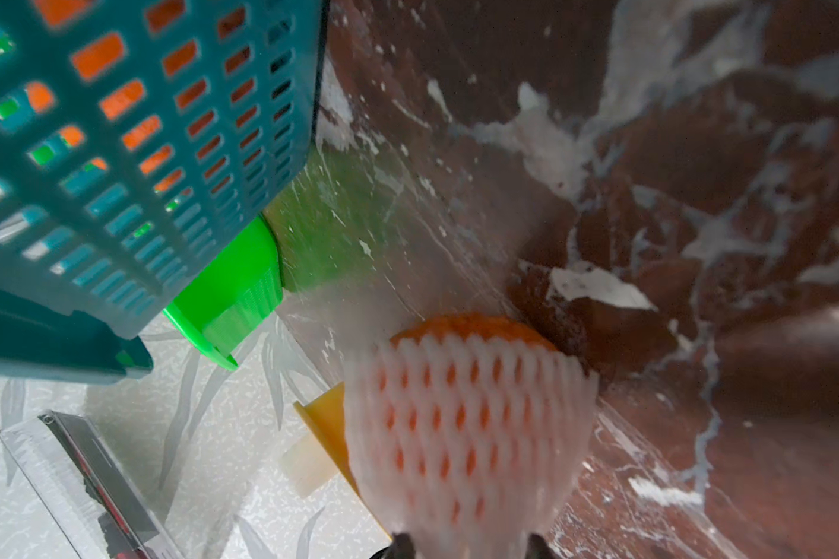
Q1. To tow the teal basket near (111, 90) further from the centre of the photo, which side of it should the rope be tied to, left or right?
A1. left

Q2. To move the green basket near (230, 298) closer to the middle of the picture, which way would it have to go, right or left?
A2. right

